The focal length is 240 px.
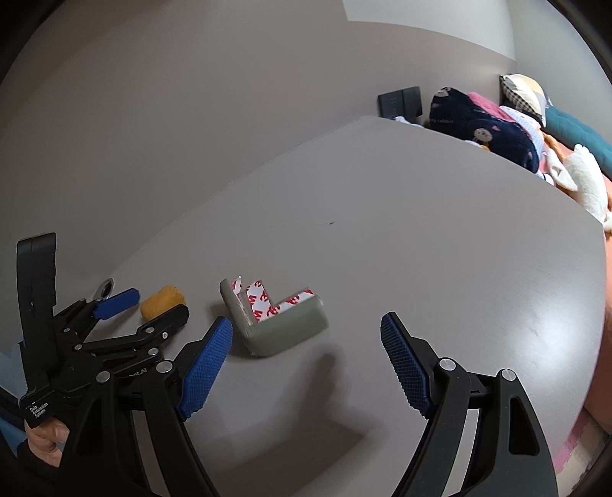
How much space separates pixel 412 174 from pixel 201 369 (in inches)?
11.01

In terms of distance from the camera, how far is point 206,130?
0.895ft

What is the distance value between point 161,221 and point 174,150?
109 millimetres

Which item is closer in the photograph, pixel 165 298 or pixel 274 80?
pixel 165 298

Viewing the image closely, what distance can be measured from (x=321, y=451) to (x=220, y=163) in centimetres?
35.8

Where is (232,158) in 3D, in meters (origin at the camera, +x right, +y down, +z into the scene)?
(-0.112, -0.150, 0.323)

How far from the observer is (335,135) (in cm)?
37.3

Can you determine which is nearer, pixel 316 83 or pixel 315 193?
pixel 315 193

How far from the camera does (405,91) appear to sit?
1.395 ft

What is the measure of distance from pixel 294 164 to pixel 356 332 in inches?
10.42

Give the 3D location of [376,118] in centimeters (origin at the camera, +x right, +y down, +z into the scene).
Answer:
(14.1, -27.8, 39.7)

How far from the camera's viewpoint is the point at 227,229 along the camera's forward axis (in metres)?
0.26

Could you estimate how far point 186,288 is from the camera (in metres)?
0.22

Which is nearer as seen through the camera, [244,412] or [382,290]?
[244,412]

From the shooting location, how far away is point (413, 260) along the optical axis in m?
0.18

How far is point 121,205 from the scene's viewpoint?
0.25 m

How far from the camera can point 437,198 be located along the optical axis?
0.705 ft

